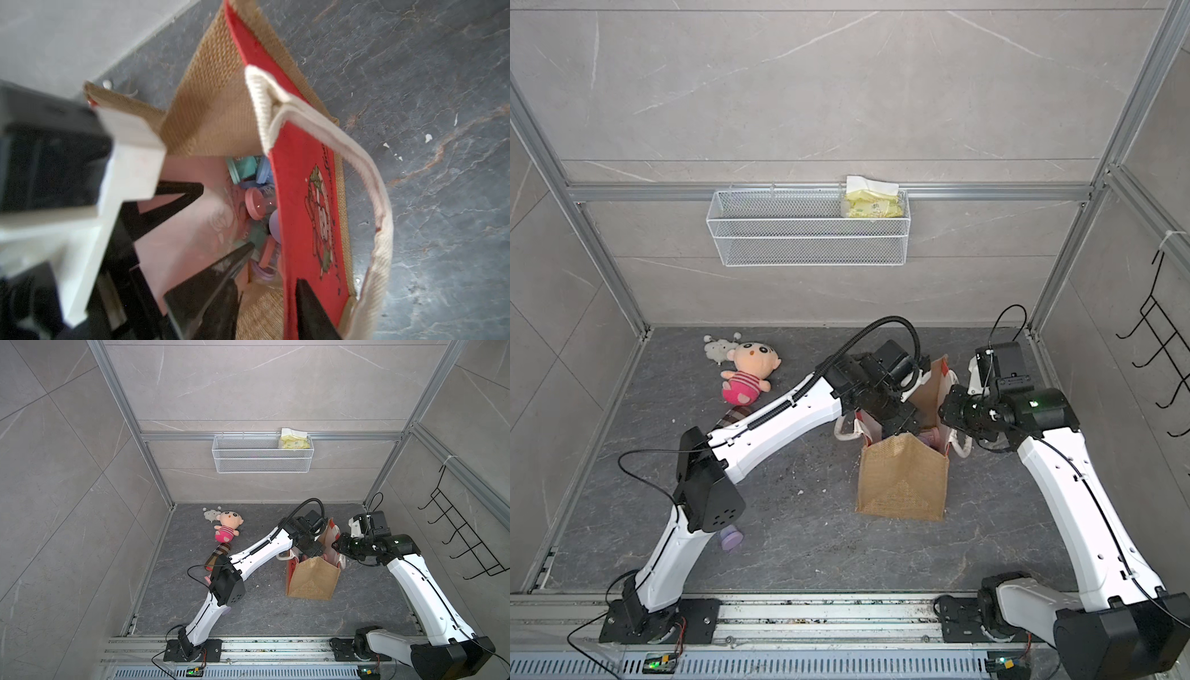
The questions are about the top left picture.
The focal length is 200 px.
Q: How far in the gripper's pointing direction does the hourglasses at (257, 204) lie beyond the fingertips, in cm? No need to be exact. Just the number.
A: 16
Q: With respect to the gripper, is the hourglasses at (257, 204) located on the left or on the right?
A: left
